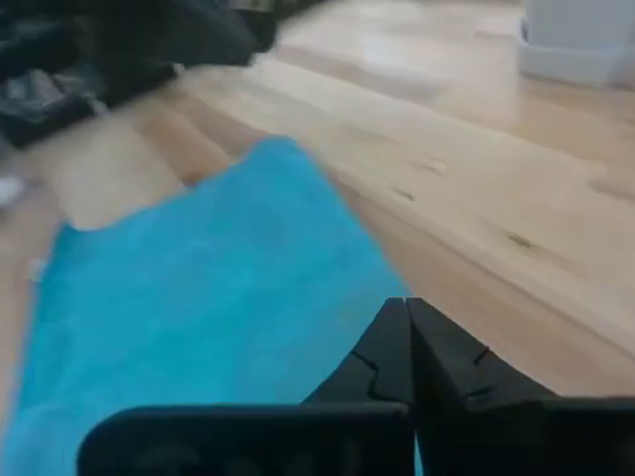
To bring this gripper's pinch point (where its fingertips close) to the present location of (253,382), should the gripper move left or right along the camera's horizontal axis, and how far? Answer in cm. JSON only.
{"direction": "left", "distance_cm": 5.0}

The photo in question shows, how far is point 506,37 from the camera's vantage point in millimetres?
380

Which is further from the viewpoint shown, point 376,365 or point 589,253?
point 589,253

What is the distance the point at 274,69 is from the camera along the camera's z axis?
1.648 ft

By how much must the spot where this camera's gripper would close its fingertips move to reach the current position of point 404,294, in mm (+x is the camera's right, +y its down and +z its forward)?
(20, 8, 97)

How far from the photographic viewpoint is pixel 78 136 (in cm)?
53.9

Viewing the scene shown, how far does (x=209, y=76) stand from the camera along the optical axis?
1.832 feet

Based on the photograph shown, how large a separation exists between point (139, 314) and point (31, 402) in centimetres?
6.5

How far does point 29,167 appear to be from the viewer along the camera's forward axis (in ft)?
1.677

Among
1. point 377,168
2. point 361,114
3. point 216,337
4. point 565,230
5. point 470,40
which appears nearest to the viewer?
point 565,230

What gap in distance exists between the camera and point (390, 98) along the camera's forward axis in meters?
0.361

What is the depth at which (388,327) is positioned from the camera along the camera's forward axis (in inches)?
3.33

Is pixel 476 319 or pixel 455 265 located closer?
pixel 476 319

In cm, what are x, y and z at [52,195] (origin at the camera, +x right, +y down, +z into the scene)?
(-24.9, -4.1, 43.1)

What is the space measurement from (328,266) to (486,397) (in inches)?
7.03

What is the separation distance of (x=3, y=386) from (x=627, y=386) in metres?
0.305

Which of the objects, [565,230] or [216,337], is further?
[216,337]

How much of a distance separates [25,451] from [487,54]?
1.359 feet

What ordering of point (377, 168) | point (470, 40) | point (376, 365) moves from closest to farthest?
point (376, 365), point (377, 168), point (470, 40)

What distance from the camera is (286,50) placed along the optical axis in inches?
21.47

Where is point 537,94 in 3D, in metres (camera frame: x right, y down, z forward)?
(0.159, -0.104, 0.294)

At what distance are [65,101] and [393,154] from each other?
46.0cm

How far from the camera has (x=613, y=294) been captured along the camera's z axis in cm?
16.8

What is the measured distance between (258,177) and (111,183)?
165 millimetres

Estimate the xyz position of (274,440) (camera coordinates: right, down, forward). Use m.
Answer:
(-0.003, 0.017, 0.036)

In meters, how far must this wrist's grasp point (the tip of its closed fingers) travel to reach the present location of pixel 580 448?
0.074

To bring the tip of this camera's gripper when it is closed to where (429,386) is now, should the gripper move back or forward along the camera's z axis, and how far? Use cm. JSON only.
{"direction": "back", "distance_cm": 3.1}
